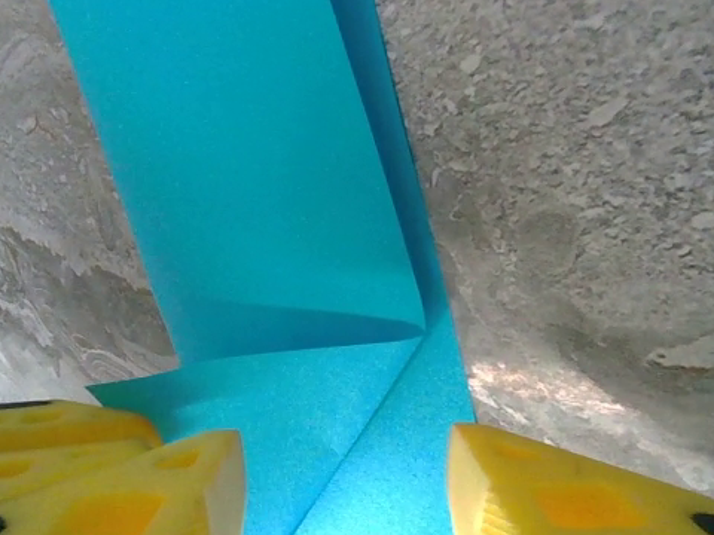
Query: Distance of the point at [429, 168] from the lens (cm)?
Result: It's 10.6 centimeters away.
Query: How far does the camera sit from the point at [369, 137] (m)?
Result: Somewhere near 0.110 meters.
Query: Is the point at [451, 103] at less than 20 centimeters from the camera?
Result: yep
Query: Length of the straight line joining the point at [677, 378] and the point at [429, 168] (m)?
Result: That's roughly 0.053 meters.
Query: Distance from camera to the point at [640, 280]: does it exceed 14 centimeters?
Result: nope
